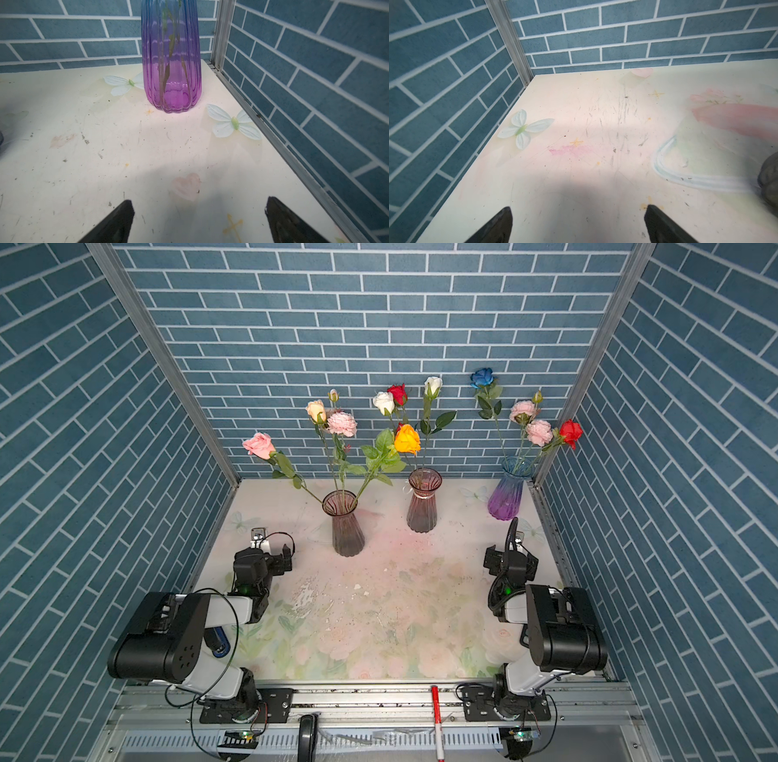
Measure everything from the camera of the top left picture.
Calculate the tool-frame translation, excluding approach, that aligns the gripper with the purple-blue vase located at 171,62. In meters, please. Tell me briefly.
Slide 0.039 m left and 0.075 m up.
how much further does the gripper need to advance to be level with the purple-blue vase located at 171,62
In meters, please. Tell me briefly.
Close to 0.174 m.
